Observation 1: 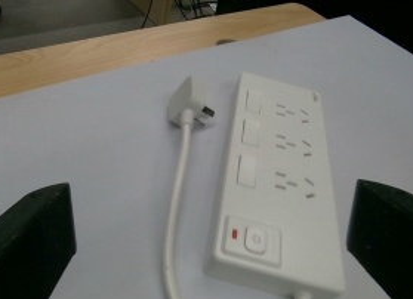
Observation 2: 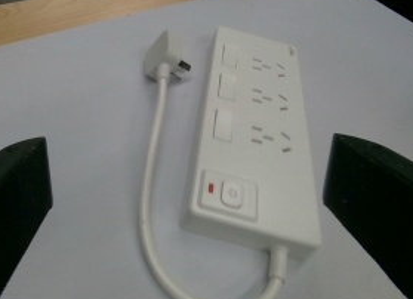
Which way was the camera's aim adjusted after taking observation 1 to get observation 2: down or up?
down
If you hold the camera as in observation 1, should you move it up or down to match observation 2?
down
